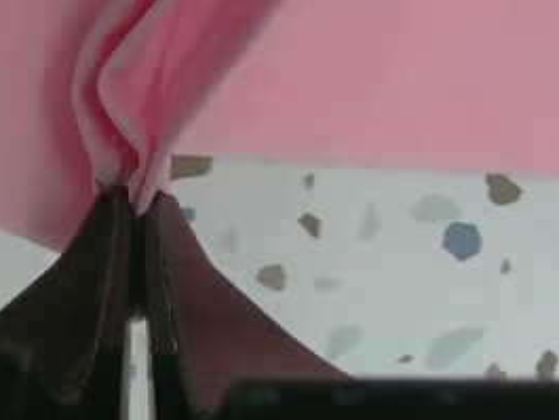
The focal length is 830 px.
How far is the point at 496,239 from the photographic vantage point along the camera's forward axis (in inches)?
11.23

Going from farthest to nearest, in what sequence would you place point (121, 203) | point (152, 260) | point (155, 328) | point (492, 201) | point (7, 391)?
point (492, 201), point (121, 203), point (152, 260), point (155, 328), point (7, 391)

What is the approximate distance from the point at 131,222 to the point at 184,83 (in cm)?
3.8

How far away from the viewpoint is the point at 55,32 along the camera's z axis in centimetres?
19.4

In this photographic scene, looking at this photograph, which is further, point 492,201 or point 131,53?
point 492,201

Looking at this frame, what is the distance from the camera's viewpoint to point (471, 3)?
237 millimetres

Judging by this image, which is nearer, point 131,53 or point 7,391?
point 7,391

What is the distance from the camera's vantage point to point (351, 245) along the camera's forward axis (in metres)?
0.268

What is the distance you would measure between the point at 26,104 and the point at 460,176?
138 mm

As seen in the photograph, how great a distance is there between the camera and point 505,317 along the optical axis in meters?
0.302

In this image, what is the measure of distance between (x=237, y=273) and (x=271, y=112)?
5.4 cm

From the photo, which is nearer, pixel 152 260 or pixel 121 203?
pixel 152 260

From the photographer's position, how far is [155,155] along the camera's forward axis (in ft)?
0.489

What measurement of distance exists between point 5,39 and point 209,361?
142 millimetres

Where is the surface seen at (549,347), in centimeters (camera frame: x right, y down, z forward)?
(9.2, 4.7, 31.4)

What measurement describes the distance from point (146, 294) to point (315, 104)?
5.74 inches

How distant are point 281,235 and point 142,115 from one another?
0.113m

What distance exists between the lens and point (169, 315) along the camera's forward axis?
9.1cm

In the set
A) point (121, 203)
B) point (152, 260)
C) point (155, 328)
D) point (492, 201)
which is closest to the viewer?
point (155, 328)

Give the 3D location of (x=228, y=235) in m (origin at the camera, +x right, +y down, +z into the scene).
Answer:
(-0.016, 0.007, 0.253)

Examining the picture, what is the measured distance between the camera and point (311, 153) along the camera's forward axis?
248 millimetres

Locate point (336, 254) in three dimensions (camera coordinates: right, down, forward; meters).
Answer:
(0.017, 0.013, 0.268)

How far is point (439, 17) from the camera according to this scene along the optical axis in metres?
0.236
